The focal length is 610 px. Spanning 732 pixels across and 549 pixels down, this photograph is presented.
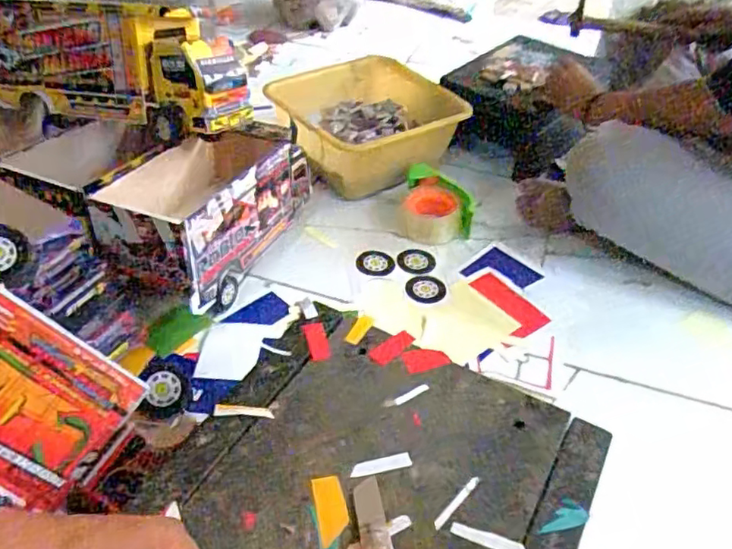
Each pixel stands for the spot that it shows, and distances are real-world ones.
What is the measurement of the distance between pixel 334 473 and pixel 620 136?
64.9 cm

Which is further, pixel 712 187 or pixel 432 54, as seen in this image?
pixel 432 54

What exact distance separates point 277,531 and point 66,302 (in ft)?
1.290

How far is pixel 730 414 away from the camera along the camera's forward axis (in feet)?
2.340

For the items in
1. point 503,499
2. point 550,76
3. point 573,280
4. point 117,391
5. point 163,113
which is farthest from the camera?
point 550,76

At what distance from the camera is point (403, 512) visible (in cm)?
40.7

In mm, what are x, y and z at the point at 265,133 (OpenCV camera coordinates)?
(-141, -198, 861)

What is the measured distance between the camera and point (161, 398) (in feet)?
1.899

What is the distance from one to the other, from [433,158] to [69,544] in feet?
2.778

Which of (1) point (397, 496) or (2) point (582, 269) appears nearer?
(1) point (397, 496)

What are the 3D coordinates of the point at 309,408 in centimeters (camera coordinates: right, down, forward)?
(-4.4, 10.4, 47.1)

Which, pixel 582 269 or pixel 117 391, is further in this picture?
pixel 582 269

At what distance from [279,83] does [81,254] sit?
20.94 inches

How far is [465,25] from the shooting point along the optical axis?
59.31 inches

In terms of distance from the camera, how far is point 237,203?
29.16 inches

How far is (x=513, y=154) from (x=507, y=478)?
68.4 centimetres

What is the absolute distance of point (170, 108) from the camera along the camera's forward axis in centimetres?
75.3

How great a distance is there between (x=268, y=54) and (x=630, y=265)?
0.921m

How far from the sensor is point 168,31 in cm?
74.4

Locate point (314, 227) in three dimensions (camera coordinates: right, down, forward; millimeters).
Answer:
(-80, -74, 948)

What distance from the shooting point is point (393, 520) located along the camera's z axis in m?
0.402

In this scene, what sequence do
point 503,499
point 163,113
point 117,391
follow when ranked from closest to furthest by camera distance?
point 503,499 < point 117,391 < point 163,113

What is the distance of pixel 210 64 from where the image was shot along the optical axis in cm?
74.8
